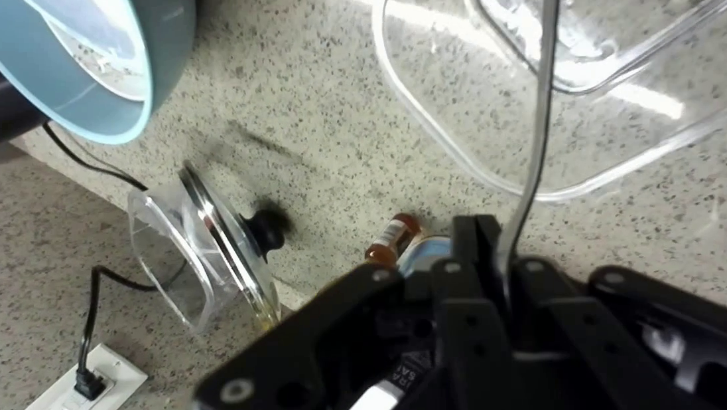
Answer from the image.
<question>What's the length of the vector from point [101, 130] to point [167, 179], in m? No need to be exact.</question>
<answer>About 0.19 m apart.</answer>
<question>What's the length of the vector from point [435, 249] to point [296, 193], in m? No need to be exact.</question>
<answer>About 0.33 m apart.</answer>
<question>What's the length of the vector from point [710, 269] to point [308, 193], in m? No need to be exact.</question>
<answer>About 0.31 m apart.</answer>
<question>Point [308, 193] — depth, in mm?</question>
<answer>About 451 mm from the camera.</answer>
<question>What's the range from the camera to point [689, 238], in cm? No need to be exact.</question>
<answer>It's 28 cm away.</answer>
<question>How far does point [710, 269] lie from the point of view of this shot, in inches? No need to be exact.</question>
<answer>Depth: 11 in.</answer>
